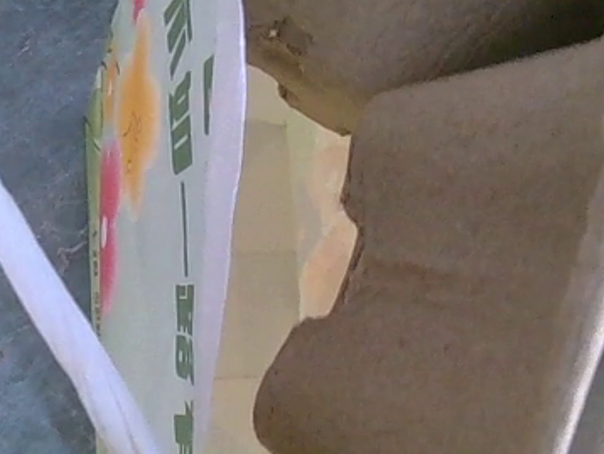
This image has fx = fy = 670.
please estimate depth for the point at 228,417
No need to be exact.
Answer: Approx. 32 cm.
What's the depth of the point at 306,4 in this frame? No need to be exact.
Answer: Approx. 13 cm.
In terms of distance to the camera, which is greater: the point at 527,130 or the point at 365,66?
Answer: The point at 365,66.
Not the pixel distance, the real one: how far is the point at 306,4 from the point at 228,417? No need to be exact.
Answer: Approx. 23 cm.
